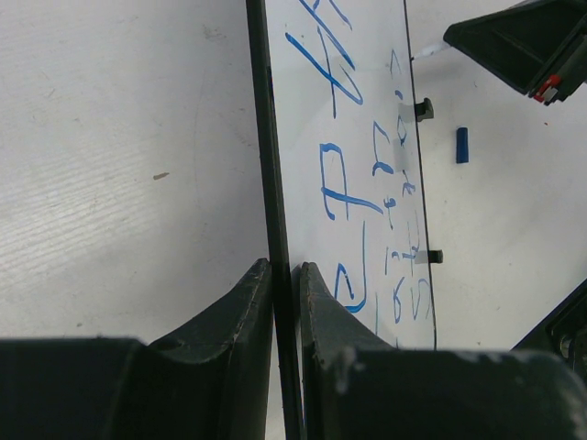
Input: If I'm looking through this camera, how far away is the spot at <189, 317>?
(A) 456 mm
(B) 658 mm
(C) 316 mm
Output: (C)
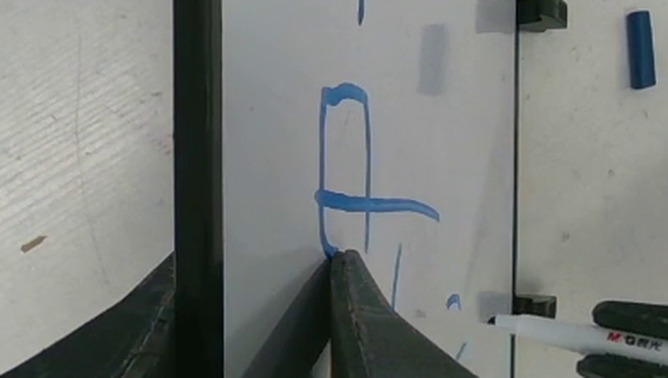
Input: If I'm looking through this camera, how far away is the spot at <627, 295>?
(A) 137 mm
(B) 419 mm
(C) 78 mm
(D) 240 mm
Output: (B)
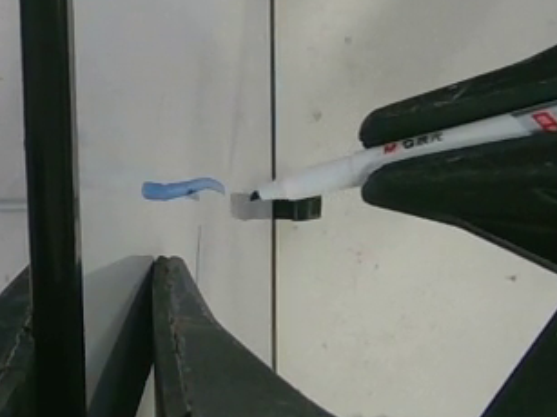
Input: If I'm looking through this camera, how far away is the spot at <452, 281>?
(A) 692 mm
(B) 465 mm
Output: (B)
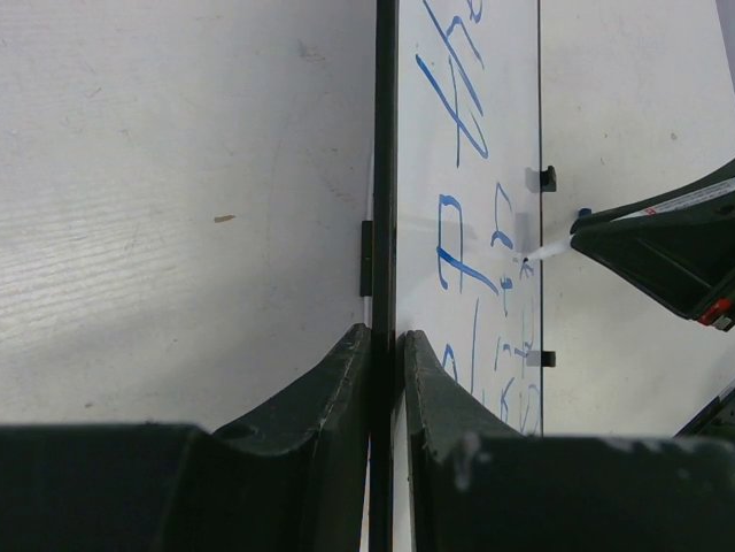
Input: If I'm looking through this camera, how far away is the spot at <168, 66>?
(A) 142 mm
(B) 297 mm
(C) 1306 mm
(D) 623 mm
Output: (B)
